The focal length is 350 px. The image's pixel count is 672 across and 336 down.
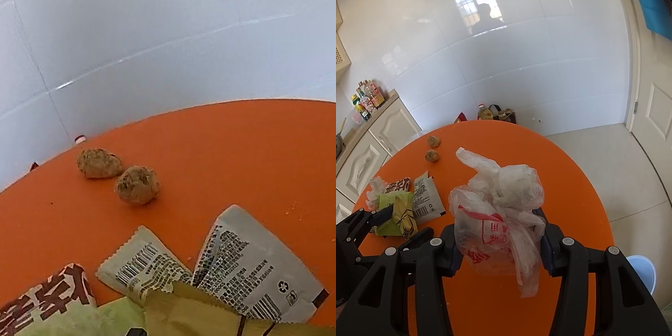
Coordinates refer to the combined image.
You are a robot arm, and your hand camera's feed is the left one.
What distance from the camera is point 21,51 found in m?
0.781

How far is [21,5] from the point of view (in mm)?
721

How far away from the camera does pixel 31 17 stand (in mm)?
738

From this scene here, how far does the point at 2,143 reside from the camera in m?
0.912

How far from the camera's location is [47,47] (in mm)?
782

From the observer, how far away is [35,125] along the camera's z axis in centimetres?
88.9

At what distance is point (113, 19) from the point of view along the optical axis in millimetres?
757

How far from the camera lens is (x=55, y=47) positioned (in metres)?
0.782

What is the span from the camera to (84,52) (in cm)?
79.5

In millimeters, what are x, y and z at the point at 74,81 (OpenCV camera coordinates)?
(-236, -218, 833)
